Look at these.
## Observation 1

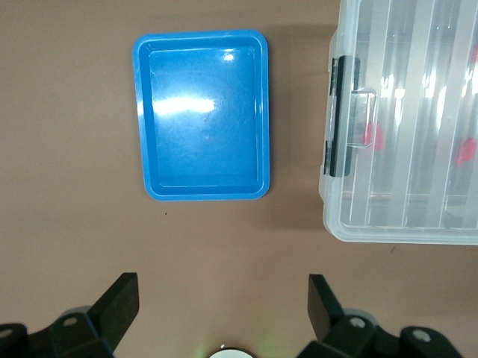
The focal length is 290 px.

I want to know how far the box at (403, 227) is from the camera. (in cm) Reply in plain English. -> The distance between the lens and the box at (403, 227) is 49.2 cm.
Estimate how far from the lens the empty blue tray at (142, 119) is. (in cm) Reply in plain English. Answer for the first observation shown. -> The camera's distance to the empty blue tray at (142, 119) comes out to 58.4 cm.
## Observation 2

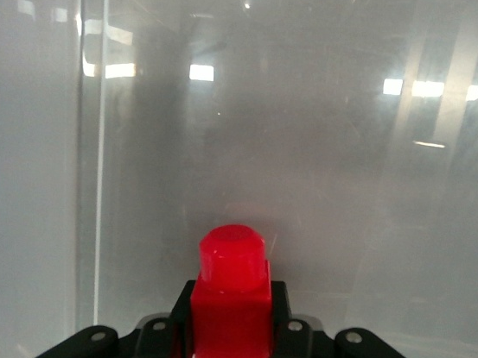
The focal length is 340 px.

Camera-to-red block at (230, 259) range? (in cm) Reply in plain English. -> In this image, the depth of the red block at (230, 259) is roughly 12.5 cm.
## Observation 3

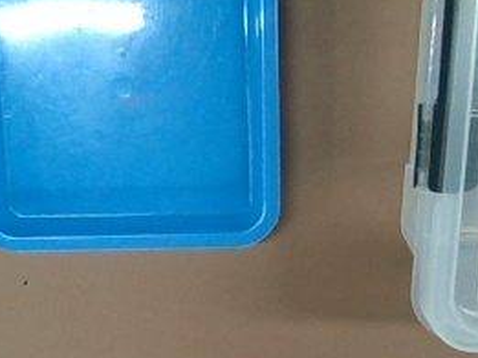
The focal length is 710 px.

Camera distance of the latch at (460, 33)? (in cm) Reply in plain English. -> Measured from the camera, the latch at (460, 33) is 44.1 cm away.
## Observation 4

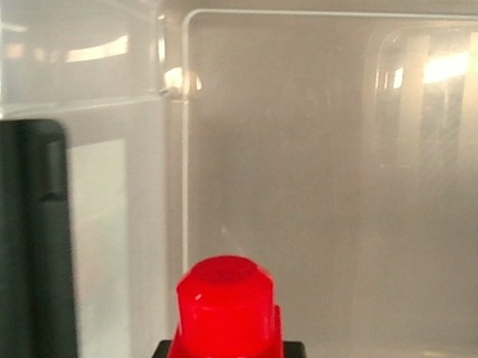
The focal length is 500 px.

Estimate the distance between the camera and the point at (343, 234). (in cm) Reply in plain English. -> The camera's distance to the point at (343, 234) comes out to 34.3 cm.
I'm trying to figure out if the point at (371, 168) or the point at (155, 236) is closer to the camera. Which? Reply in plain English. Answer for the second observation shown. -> Of the point at (371, 168) and the point at (155, 236), the shallower in depth is the point at (371, 168).
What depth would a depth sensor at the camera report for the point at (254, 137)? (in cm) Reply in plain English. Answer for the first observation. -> In camera coordinates, the point at (254, 137) has a depth of 61.1 cm.
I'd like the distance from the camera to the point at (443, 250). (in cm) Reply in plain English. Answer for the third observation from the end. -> By my estimate, the point at (443, 250) is 13.9 cm from the camera.
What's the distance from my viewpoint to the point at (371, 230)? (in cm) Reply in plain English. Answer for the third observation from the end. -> The z-distance from the camera to the point at (371, 230) is 14.3 cm.
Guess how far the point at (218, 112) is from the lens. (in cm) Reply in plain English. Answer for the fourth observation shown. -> Relative to the camera, the point at (218, 112) sits at a depth of 33.9 cm.
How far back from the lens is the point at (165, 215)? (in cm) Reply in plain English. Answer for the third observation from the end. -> From the lens, the point at (165, 215) is about 15.8 cm away.
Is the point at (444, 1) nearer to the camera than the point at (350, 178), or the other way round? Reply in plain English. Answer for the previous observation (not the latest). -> From the camera's viewpoint, the closer of the point at (350, 178) and the point at (444, 1) is the point at (444, 1).
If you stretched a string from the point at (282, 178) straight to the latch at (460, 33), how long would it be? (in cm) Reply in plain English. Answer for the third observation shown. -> The estimated distance from the latch at (460, 33) to the point at (282, 178) is 22.6 cm.
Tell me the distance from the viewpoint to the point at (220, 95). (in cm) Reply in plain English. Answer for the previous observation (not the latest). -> The range from the camera to the point at (220, 95) is 61.3 cm.
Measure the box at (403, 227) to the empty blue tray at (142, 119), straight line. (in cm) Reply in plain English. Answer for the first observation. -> The Euclidean distance from the box at (403, 227) to the empty blue tray at (142, 119) measures 52.8 cm.
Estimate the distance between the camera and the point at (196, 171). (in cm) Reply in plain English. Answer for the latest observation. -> The range from the camera to the point at (196, 171) is 34.8 cm.
